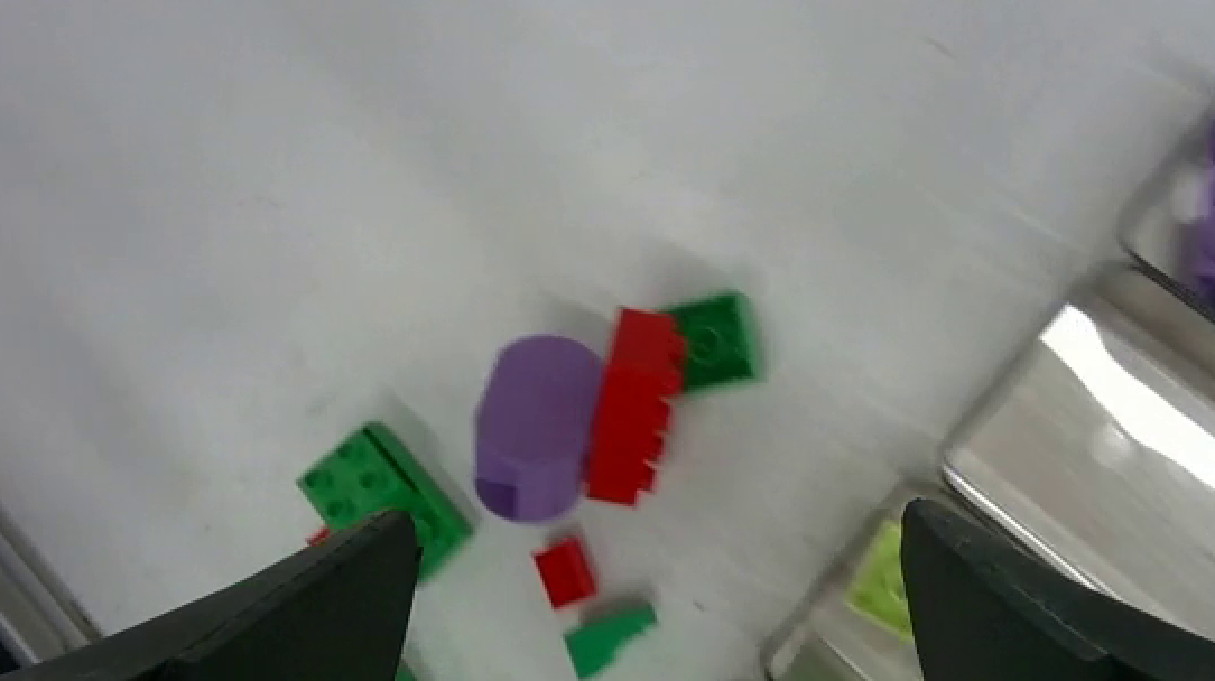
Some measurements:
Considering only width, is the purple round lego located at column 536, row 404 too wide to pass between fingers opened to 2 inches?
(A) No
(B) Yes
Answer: (A) No
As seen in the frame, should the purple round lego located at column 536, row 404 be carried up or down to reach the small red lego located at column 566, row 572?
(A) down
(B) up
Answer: (A) down
